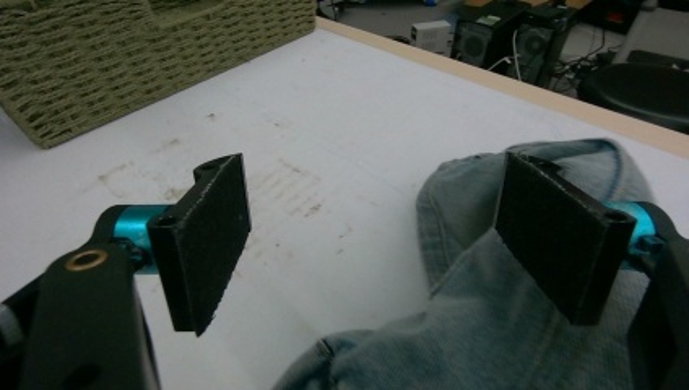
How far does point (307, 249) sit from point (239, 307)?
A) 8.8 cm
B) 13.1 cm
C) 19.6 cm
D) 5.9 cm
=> D)
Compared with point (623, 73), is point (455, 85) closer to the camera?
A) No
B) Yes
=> B)
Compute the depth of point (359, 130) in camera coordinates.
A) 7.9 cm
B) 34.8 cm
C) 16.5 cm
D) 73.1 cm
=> B)
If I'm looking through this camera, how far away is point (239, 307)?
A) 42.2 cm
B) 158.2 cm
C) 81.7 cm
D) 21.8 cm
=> D)
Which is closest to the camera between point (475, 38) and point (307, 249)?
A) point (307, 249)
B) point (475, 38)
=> A)
